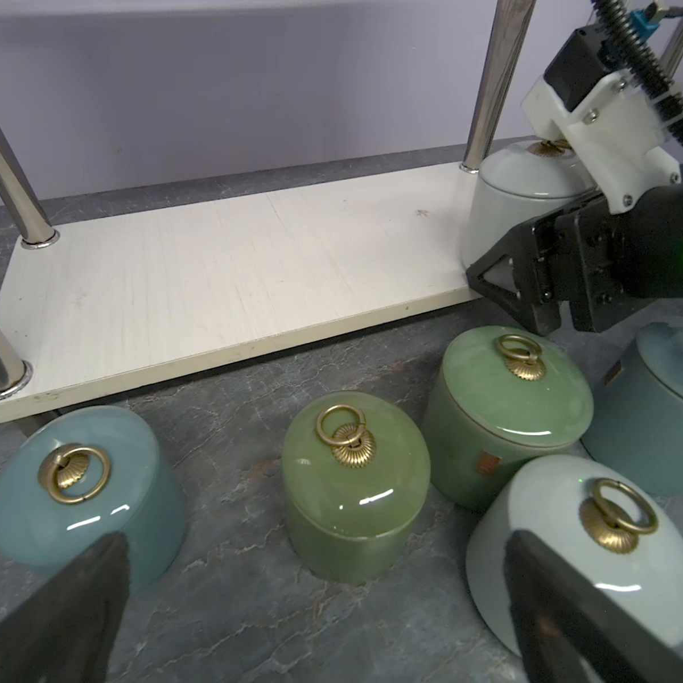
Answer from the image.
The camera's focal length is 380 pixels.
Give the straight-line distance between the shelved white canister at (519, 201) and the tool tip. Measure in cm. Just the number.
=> 24.0
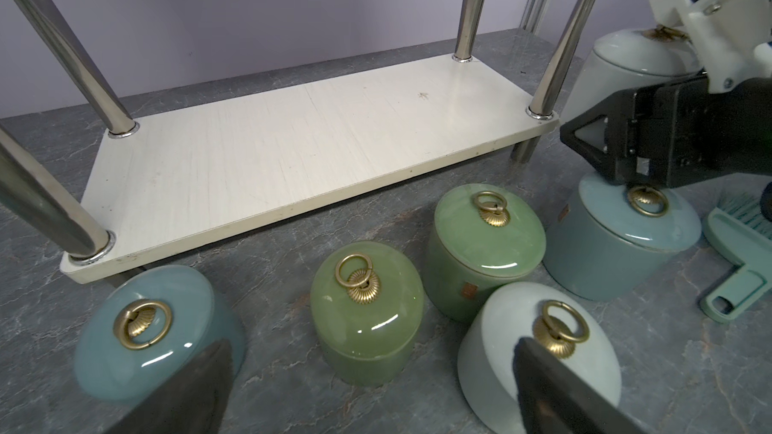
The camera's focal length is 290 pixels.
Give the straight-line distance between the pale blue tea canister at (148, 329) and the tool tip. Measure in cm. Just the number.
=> 14.4
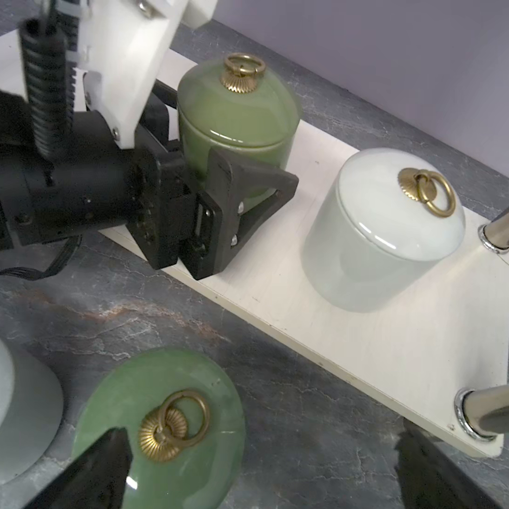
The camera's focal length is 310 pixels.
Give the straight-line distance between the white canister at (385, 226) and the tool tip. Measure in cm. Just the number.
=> 11.4
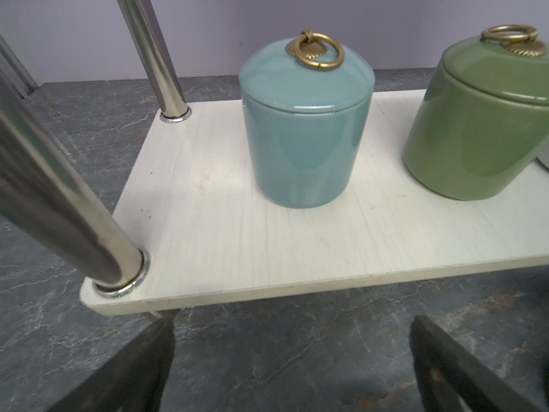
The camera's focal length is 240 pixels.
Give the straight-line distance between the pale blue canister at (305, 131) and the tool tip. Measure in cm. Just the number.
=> 8.5
